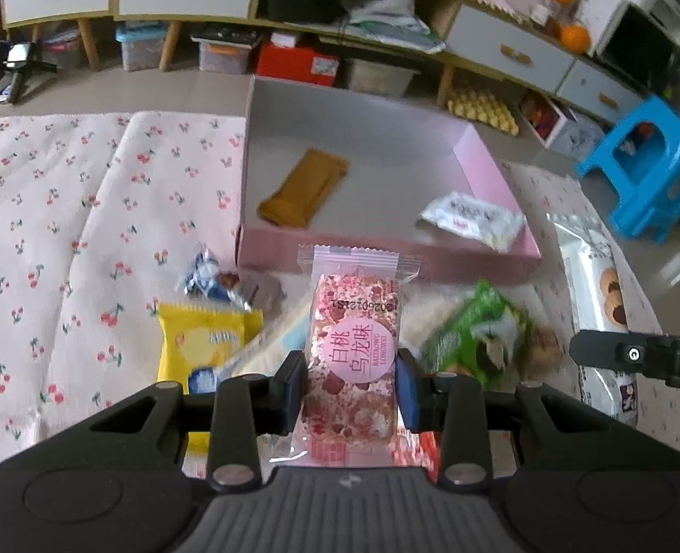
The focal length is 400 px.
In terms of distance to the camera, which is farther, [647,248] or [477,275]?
[647,248]

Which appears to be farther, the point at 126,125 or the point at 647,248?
the point at 647,248

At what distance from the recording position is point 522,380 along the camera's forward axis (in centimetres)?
24.4

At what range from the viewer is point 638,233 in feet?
3.136

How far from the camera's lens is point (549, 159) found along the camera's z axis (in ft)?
3.606

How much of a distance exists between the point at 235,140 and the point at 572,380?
1.081ft

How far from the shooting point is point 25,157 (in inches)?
9.24

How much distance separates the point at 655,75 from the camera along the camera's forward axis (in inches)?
33.47

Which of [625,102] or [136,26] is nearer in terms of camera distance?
[136,26]

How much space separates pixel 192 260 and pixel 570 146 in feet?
4.239

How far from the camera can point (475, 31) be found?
801 millimetres

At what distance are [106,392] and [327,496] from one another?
167mm

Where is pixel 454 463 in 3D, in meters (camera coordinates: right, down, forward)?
(0.020, 0.033, 0.062)

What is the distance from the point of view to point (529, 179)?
15.72 inches

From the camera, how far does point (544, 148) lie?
112.5 centimetres

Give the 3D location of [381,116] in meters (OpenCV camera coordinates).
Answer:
(0.038, -0.147, 0.341)

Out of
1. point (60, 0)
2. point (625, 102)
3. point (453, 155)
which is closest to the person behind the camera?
point (453, 155)

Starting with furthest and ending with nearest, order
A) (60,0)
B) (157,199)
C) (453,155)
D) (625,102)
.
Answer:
(625,102) → (60,0) → (453,155) → (157,199)

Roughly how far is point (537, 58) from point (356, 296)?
1082 mm

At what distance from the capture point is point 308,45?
32.89 inches

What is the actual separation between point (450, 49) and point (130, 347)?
38.45 inches

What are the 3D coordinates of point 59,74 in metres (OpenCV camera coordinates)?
(-0.750, -0.526, 0.741)

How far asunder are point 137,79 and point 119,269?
849 mm
